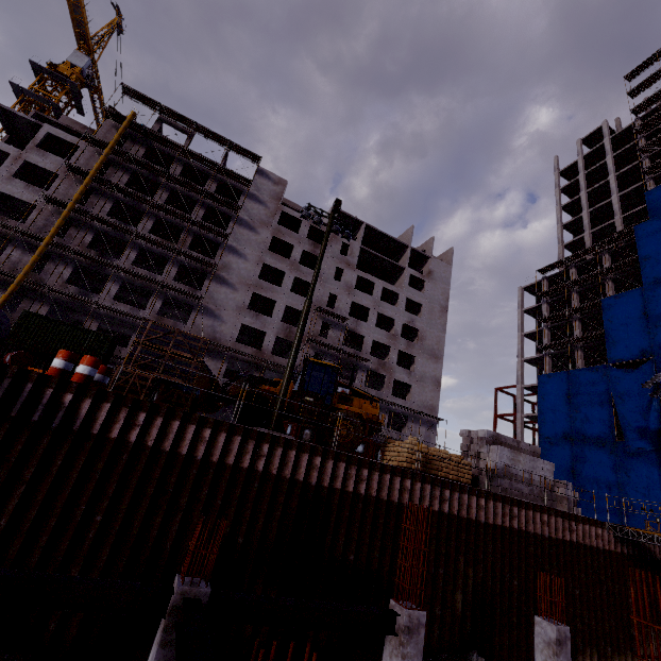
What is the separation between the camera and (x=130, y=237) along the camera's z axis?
34.3 m

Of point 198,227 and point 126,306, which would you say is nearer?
point 126,306

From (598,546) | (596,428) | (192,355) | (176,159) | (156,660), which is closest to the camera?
(156,660)

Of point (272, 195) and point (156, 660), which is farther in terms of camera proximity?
point (272, 195)

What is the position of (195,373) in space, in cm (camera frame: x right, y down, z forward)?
(-487, 154, 1225)

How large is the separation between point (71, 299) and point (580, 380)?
173 ft

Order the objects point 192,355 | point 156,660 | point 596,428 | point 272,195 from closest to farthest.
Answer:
point 156,660 → point 192,355 → point 596,428 → point 272,195

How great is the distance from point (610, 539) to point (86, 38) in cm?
7818

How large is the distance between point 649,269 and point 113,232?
55.5m

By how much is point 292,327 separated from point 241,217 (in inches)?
574

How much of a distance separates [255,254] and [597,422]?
4108 centimetres

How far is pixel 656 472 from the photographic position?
29788mm

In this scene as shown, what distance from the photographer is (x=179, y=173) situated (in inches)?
1515

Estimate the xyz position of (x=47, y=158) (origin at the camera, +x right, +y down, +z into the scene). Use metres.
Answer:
(-27.70, -16.79, 33.17)

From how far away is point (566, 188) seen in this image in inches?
2276

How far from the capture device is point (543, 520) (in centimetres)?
1607

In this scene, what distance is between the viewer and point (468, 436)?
18691 mm

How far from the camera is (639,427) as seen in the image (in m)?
31.7

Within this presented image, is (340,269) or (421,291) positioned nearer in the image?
(340,269)

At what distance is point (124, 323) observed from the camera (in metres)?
32.3

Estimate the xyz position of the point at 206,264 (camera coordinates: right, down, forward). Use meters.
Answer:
(-13.19, -7.08, 36.19)

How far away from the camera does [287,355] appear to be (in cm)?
4446

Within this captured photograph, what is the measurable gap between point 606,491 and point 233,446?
125 feet
